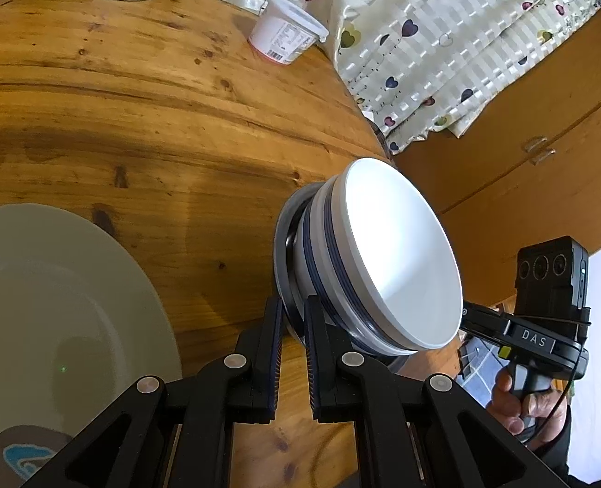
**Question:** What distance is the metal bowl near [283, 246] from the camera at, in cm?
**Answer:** ~13.5 centimeters

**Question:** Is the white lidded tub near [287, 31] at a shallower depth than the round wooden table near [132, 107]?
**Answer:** no

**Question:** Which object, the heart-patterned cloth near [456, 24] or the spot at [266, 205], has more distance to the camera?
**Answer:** the heart-patterned cloth near [456, 24]

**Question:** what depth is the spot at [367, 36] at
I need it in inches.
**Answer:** ~23.4 inches

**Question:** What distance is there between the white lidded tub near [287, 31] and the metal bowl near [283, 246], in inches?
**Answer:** ~14.8 inches

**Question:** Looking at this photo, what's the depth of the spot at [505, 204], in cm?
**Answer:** ~80.7 centimeters

